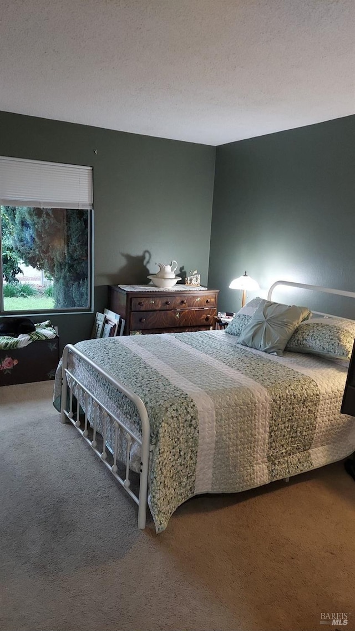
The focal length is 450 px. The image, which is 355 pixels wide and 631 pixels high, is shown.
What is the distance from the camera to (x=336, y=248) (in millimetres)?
3627

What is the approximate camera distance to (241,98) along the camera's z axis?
315 centimetres

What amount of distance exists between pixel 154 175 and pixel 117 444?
319 cm

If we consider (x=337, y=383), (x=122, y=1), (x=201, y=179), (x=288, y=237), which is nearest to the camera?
(x=122, y=1)

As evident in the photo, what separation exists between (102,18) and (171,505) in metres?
2.30

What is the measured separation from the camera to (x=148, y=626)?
5.69 ft

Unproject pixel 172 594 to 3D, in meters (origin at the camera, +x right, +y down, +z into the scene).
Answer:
(-0.02, 1.18, 1.90)

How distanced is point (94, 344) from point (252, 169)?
8.18 feet

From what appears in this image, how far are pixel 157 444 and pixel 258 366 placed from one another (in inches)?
40.4

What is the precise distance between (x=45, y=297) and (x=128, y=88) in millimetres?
2280

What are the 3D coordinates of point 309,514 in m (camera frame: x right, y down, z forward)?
(0.73, 1.10, 2.48)

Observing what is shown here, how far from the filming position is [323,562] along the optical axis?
2115 millimetres

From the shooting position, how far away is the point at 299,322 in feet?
11.0

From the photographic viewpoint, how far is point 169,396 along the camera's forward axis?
2344 millimetres

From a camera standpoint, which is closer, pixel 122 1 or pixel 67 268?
pixel 122 1

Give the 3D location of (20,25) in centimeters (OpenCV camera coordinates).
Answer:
(-74, -136, 211)

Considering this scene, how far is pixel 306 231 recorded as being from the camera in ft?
12.8

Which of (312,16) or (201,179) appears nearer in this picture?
(312,16)

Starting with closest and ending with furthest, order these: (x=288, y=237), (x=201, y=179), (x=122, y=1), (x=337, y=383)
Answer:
(x=122, y=1)
(x=337, y=383)
(x=288, y=237)
(x=201, y=179)

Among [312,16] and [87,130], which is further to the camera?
[87,130]

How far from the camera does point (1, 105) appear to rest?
12.1ft

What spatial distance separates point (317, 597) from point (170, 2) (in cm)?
257

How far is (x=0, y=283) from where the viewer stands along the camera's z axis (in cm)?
422
